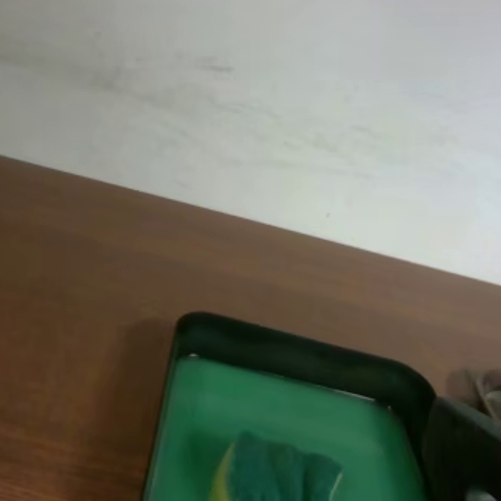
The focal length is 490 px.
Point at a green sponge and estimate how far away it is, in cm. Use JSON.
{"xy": [275, 482], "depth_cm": 26.0}
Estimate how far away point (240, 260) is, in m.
0.540
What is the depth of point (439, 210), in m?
0.614
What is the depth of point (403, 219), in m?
0.625
